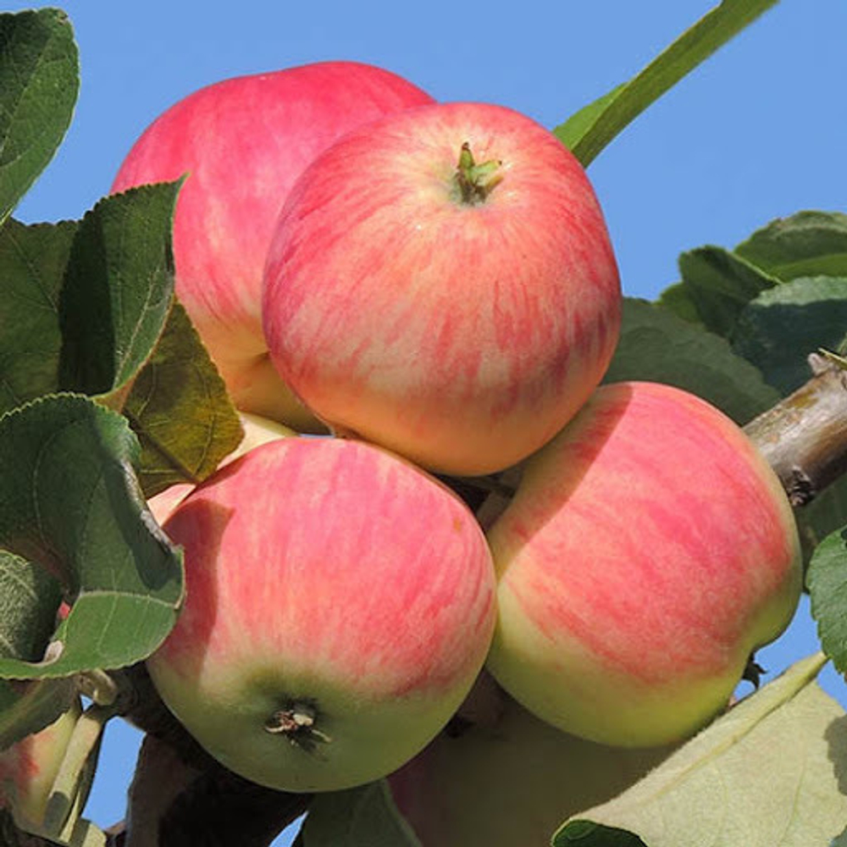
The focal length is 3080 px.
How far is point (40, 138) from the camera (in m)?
0.592
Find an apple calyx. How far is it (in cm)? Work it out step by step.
Location: (297, 725)
Edges: (274, 712), (329, 742)
Apparent size = sqrt((329 - 274)^2 + (742 - 712)^2) = 63 px
True size: about 1.2 cm
Depth = focal length * true size / apparent size = 3080 * 1.2 / 63 = 58.7 cm
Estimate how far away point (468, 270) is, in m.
0.592
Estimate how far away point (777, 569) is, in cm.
61.3
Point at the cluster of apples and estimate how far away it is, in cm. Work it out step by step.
Location: (410, 388)
Edges: (268, 74), (588, 744)
Apparent size = sqrt((588 - 268)^2 + (744 - 74)^2) = 742 px
True size: about 14.5 cm
Depth = focal length * true size / apparent size = 3080 * 14.5 / 742 = 60.2 cm
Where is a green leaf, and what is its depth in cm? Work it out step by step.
Location: (116, 290)
Edges: (89, 393), (145, 186)
Apparent size = sqrt((145 - 89)^2 + (393 - 186)^2) = 214 px
True size: about 4.1 cm
Depth = focal length * true size / apparent size = 3080 * 4.1 / 214 = 59.0 cm
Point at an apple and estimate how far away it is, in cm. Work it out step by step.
Location: (443, 286)
Edges: (423, 106), (463, 474)
Apparent size = sqrt((463 - 423)^2 + (474 - 106)^2) = 370 px
True size: about 7.2 cm
Depth = focal length * true size / apparent size = 3080 * 7.2 / 370 = 59.9 cm
